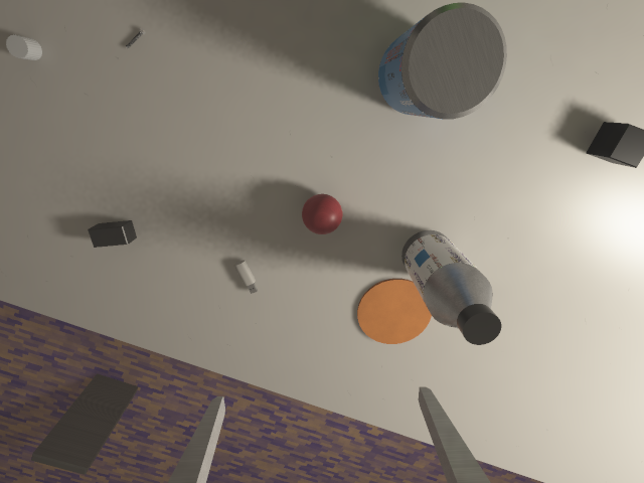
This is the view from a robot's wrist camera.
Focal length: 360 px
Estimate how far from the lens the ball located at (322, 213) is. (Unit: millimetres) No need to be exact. 359
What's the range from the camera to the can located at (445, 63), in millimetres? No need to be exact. 251
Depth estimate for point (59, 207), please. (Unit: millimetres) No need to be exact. 395
